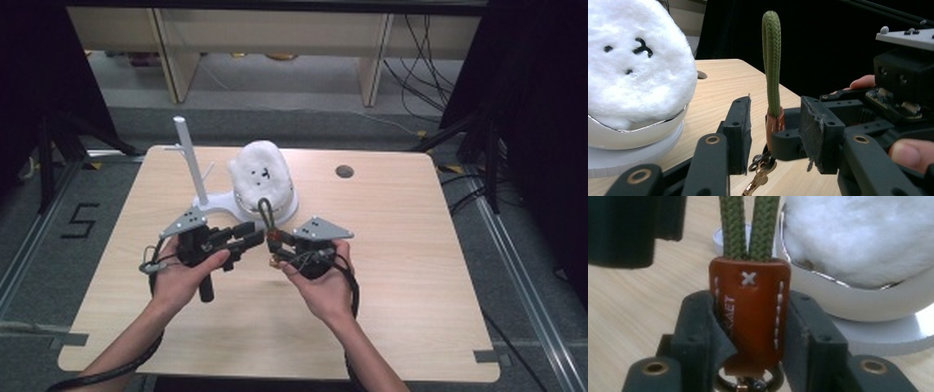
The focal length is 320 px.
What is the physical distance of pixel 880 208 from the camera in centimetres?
21.0

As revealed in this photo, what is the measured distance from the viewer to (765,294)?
8.0cm

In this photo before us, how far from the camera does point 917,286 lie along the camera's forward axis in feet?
0.701

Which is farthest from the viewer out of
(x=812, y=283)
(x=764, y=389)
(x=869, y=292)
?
(x=812, y=283)

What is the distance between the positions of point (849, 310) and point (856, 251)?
0.044m

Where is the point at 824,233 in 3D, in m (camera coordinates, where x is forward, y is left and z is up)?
(0.230, -0.043, 0.042)

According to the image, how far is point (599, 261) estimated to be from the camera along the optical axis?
0.240 feet

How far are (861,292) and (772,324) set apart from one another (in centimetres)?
14.6

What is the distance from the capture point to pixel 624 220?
7.2cm

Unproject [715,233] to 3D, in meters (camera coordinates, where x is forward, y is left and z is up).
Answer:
(0.381, 0.055, 0.072)

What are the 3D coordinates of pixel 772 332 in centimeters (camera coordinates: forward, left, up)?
(8.5, -0.3, -1.0)

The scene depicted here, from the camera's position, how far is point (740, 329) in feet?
0.272

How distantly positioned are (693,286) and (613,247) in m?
0.259

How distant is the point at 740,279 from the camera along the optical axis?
0.257 feet

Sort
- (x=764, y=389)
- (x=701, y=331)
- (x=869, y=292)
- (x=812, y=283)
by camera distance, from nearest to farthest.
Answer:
(x=701, y=331) < (x=764, y=389) < (x=869, y=292) < (x=812, y=283)

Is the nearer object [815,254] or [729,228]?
[729,228]

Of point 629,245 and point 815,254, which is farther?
point 815,254

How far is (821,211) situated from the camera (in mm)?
239

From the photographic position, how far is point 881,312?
0.232 metres

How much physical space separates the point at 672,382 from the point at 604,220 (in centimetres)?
4.0

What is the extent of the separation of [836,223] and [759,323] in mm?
164

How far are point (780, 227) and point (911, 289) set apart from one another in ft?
0.334
